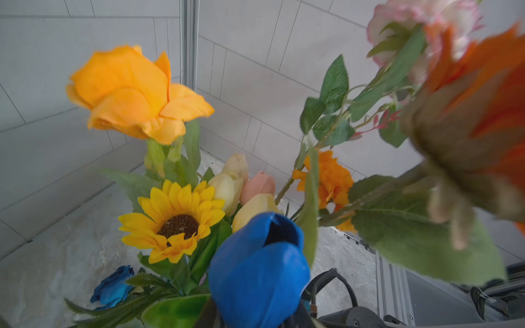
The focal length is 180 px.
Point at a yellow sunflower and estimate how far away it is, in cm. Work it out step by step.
Location: (183, 213)
Edges: (150, 195), (196, 244)
Size in pixels = √((196 − 150)² + (244 − 195)²) = 67 px
Actual size ≈ 5.0 cm
Depth = focal length × actual size / size in pixels = 180 × 5.0 / 67 = 13.4 cm
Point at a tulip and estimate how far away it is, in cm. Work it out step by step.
Location: (261, 183)
Edges: (241, 192), (274, 181)
Size in pixels = √((274 − 241)² + (192 − 181)²) = 35 px
Actual size ≈ 3.3 cm
Depth = focal length × actual size / size in pixels = 180 × 3.3 / 35 = 17.0 cm
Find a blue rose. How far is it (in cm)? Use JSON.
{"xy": [112, 290], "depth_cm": 28.9}
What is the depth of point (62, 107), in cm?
30.8
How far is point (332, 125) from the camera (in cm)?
17.4
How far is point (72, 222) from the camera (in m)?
0.378
